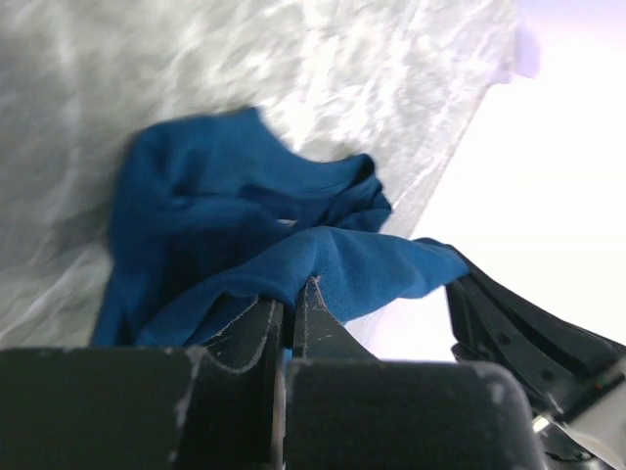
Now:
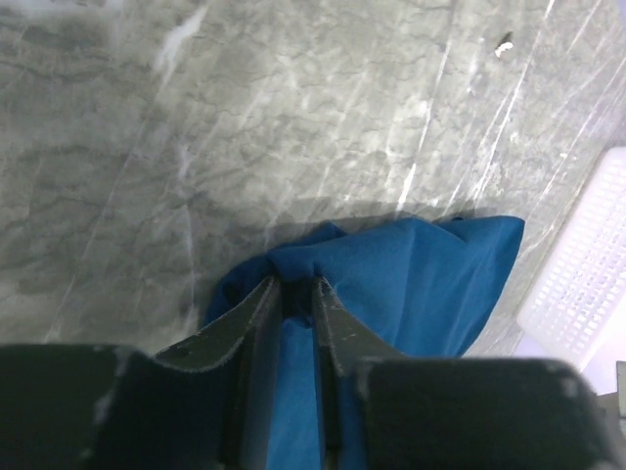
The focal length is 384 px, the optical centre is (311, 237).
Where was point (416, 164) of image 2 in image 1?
[334, 39]
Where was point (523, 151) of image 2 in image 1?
[429, 61]
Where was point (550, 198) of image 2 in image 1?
[444, 122]
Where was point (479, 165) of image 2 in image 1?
[391, 64]
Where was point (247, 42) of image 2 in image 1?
out of view
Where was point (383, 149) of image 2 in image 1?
[304, 4]
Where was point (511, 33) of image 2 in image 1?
out of view
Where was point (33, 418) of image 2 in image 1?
on the gripper
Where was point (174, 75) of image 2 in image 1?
out of view
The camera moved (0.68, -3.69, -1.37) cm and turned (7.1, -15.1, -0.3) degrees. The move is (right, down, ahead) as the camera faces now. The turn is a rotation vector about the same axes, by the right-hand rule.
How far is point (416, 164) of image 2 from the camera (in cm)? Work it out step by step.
Match in image 1: (334, 39)
Lens distortion: small
Without the rotation = (334, 39) rotated by (-7.1, 15.1, 0.3) degrees = (436, 88)
Disparity in y = 88 - 164 = -76 px
Pixels from centre = 88 - 237 = -149 px
Depth = (focal length * move down - pixels from centre * move ahead) / disparity = (384 * (-3.69) - (-149) * (-1.37)) / (-76) = (-1416.96 - 204.13) / (-76) = -1621.09 / (-76) = 21.3 cm
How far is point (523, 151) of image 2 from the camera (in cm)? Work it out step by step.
Match in image 1: (429, 61)
Lens distortion: small
Without the rotation = (429, 61) rotated by (-7.1, 15.1, 0.3) degrees = (544, 99)
Disparity in y = 99 - 151 = -52 px
Pixels from centre = 99 - 237 = -138 px
Depth = (focal length * move down - pixels from centre * move ahead) / disparity = (384 * (-3.69) - (-138) * (-1.37)) / (-52) = (-1416.96 - 189.06) / (-52) = -1606.02 / (-52) = 30.9 cm
